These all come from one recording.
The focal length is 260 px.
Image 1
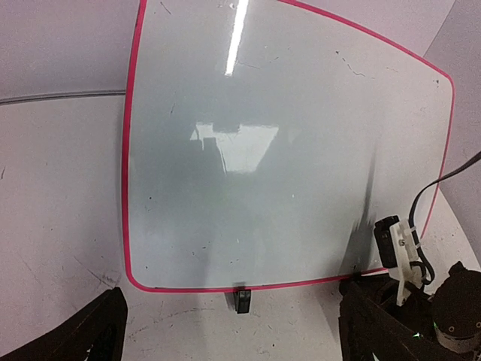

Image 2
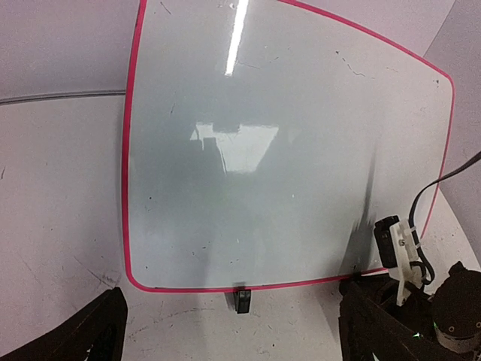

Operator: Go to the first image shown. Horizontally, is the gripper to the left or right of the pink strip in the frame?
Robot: right
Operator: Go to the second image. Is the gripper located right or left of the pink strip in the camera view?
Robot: right
